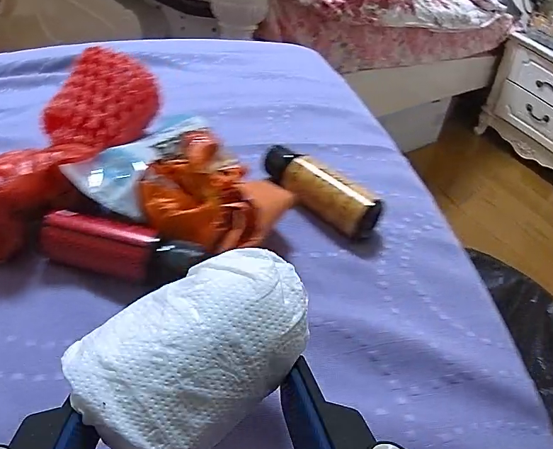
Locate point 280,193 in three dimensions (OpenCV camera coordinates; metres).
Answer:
(0.002, -0.014, 0.194)

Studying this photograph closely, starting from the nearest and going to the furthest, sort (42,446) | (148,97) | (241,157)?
(42,446) < (148,97) < (241,157)

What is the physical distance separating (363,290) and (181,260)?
0.08m

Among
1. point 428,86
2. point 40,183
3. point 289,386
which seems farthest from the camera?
point 428,86

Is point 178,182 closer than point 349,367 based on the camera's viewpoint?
No

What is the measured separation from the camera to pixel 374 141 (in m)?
0.30

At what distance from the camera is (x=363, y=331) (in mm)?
172

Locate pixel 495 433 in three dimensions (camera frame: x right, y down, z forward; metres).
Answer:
(0.092, 0.079, 0.144)

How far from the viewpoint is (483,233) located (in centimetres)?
133.0

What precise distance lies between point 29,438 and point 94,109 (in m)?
0.19

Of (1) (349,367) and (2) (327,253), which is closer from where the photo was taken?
(1) (349,367)

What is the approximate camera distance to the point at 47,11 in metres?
1.22

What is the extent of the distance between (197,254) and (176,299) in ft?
0.23

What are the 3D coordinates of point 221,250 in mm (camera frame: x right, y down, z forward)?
(-21, 10, 165)

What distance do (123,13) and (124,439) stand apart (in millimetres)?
979

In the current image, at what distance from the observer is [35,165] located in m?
0.17

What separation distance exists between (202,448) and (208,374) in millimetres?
19

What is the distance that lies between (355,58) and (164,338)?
3.263 feet

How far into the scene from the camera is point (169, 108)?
0.996 ft

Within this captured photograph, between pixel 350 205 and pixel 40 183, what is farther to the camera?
pixel 350 205

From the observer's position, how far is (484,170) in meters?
1.68

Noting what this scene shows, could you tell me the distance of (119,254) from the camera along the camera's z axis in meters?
0.16

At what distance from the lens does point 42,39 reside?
1.33 m
